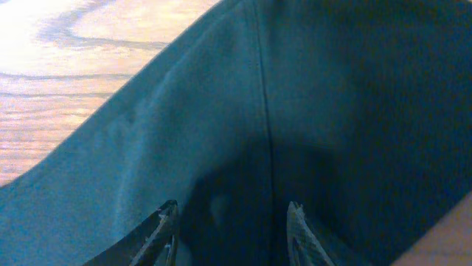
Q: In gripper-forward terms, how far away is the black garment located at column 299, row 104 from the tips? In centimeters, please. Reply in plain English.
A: The black garment located at column 299, row 104 lies ahead of the gripper tips, along the gripper axis, by 3.7 centimeters.
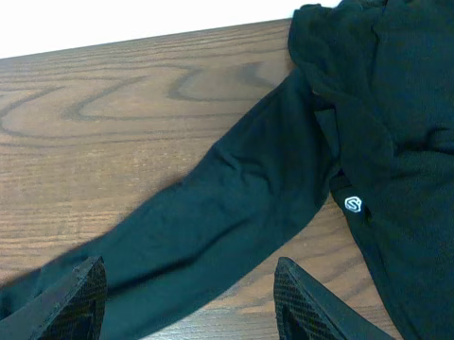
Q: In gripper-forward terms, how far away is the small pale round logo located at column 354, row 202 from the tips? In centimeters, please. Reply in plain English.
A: The small pale round logo located at column 354, row 202 lies ahead of the gripper tips, along the gripper axis, by 19.2 centimeters.
